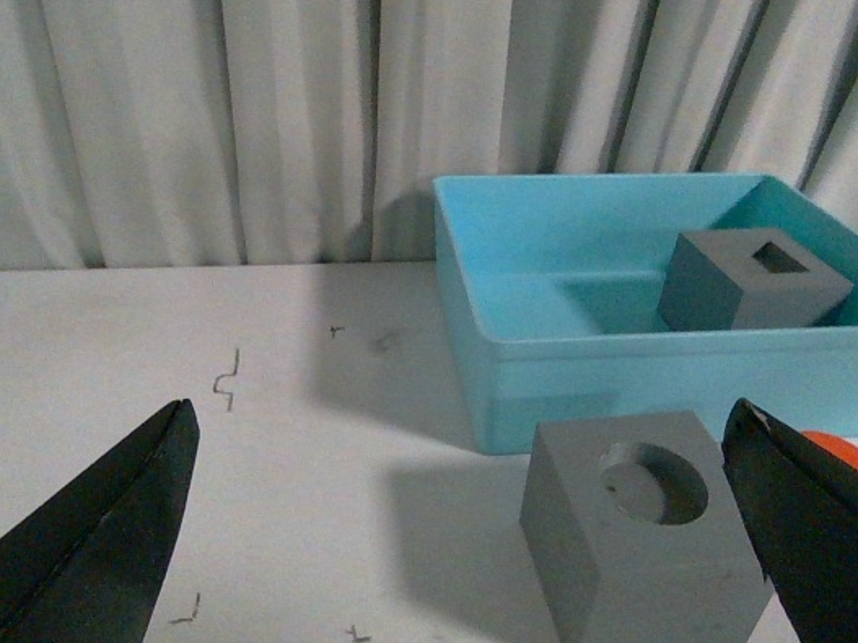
Distance from the claw tips to the round-recess cube at (x=650, y=546) is estimated at 22.5 centimetres.
